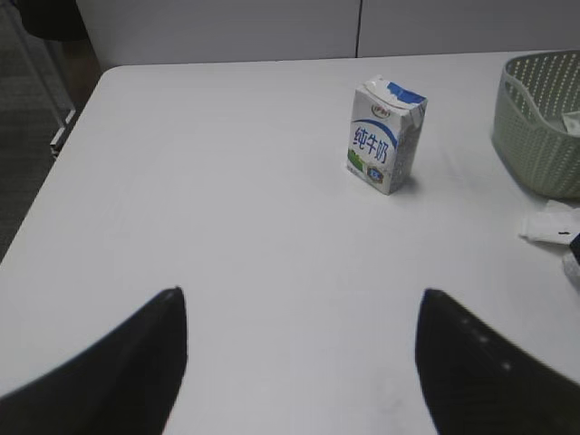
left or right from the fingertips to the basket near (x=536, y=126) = right
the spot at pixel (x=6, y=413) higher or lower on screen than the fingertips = lower
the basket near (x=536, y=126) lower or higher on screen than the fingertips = higher
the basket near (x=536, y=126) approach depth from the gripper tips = 34.4 cm
